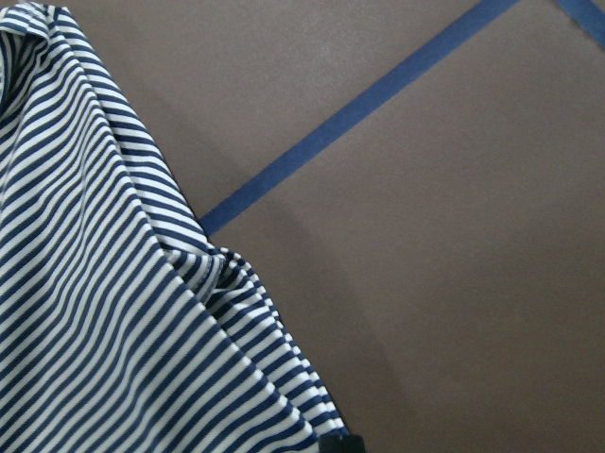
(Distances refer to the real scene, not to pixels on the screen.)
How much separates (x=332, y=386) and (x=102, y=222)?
11.4cm

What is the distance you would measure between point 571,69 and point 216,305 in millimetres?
170

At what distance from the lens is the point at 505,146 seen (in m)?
0.175

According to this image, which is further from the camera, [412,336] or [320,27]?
[320,27]

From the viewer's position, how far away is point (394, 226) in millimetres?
181

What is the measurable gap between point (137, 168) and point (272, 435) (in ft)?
0.387

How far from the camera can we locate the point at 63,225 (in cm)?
18.5

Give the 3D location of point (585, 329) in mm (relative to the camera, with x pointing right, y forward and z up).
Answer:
(103, 159, -38)

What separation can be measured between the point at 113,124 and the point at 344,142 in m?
0.101

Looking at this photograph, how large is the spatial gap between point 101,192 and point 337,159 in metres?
0.099

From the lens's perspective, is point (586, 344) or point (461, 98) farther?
point (461, 98)

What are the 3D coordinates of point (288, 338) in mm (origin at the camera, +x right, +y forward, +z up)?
(-6, 171, -44)

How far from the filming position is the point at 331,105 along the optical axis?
195 millimetres

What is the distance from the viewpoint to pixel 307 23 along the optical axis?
0.204 meters

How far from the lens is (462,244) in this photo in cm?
17.3

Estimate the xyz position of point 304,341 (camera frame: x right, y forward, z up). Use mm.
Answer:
(0, 182, -48)

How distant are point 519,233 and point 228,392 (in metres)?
0.124

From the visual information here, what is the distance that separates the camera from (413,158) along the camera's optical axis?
183mm

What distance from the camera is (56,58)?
0.667ft

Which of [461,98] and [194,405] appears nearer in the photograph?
[194,405]

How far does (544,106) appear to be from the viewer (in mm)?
174
